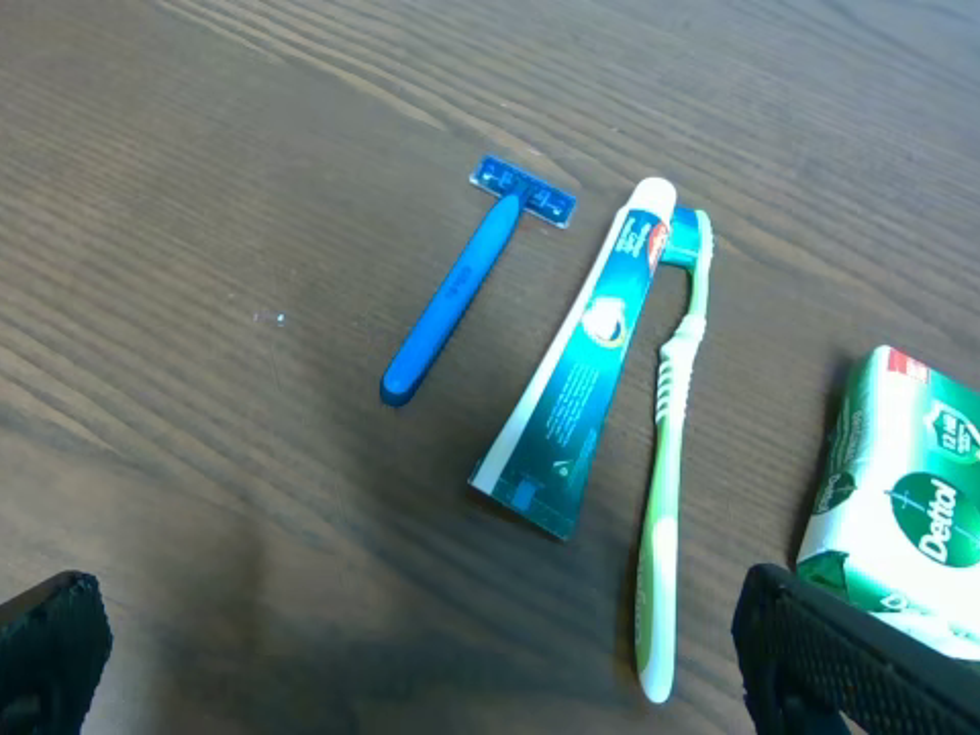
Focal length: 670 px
The horizontal offset in the image from the tool tip to the green Colgate toothpaste tube near (533,468) is four centimetres right.
With respect to the gripper tips, the lateral displacement of the green soap pack near (919,548) is fourteen centimetres right.
Along the tool axis, the green Colgate toothpaste tube near (533,468) sits beyond the tool tip by nine centimetres.
